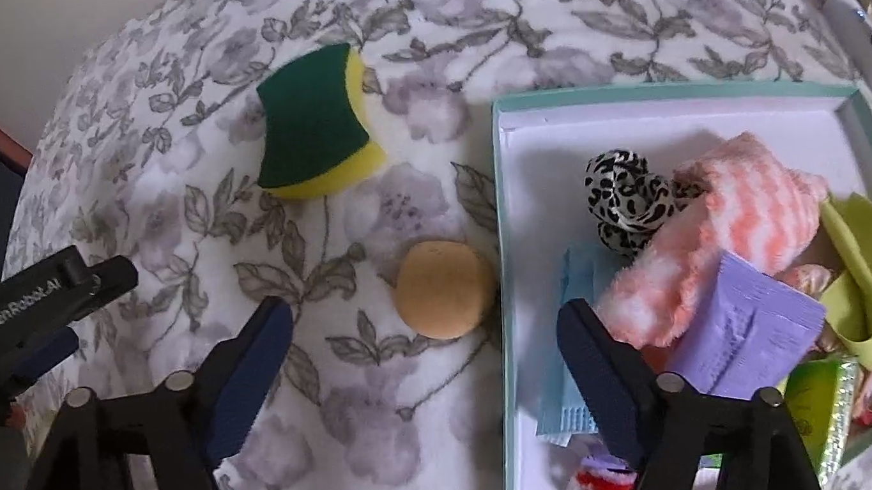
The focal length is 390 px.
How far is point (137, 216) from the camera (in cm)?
28.3
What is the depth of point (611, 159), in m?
0.145
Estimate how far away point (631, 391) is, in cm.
6.5
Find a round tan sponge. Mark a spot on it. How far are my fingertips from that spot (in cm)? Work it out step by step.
Where the fingertips would meet: pixel (424, 300), depth ≈ 12.9 cm
Round tan sponge: pixel (444, 294), depth ≈ 18.3 cm
Forward = object depth − fingertip depth = 18.3 − 12.9 = 5.4 cm
Right of the fingertips ≈ 1.0 cm
Down from the fingertips ≈ 1.2 cm
Straight-line distance = √(forward² + right² + down²) = √(5.4² + 1.0² + 1.2²) = 5.6 cm
